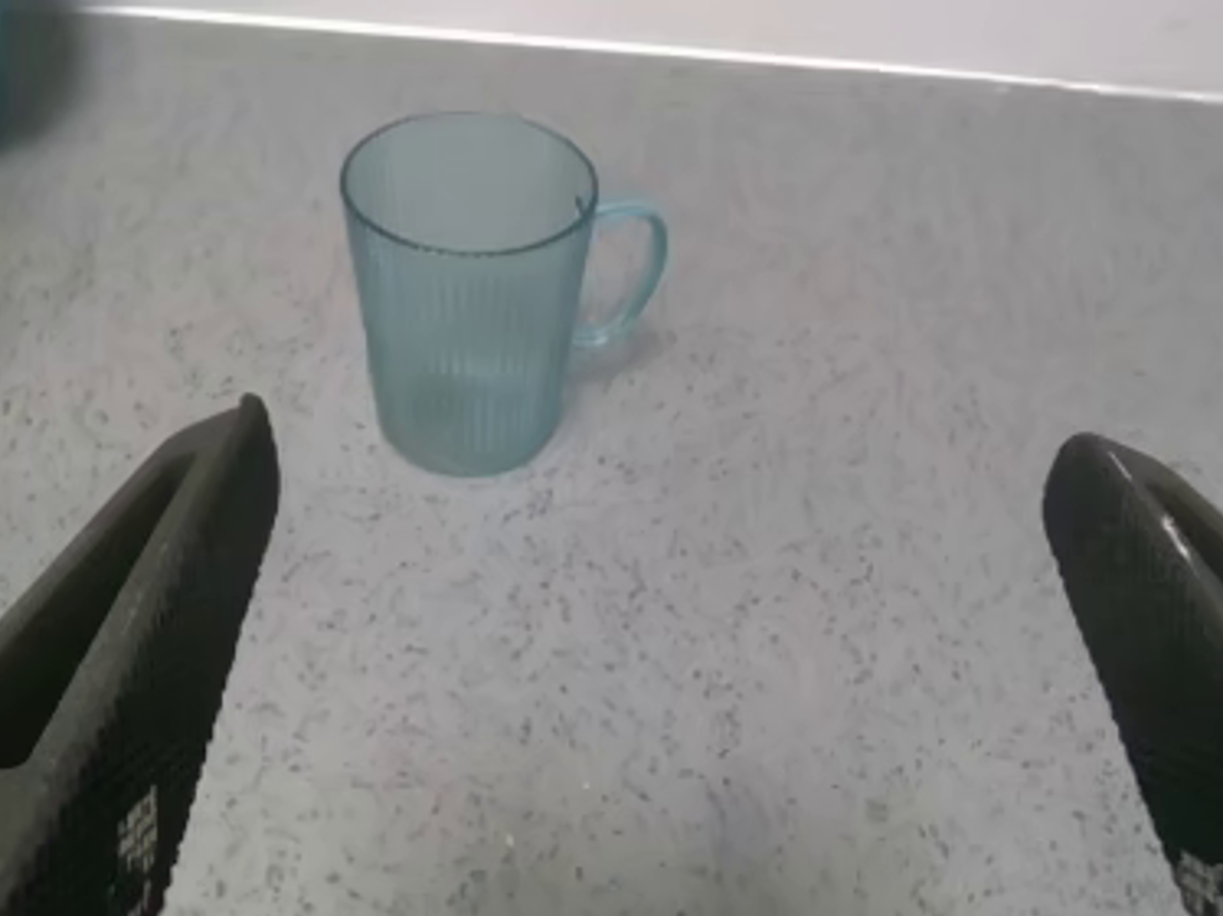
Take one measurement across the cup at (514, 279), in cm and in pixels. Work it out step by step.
Real size ≈ 12.3 cm
Endpoints: (488, 114), (541, 449)
Size in pixels = √((541 − 488)² + (449 − 114)²) = 339 px
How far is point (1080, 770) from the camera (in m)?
0.343
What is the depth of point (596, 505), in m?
0.402
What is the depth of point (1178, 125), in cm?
63.5
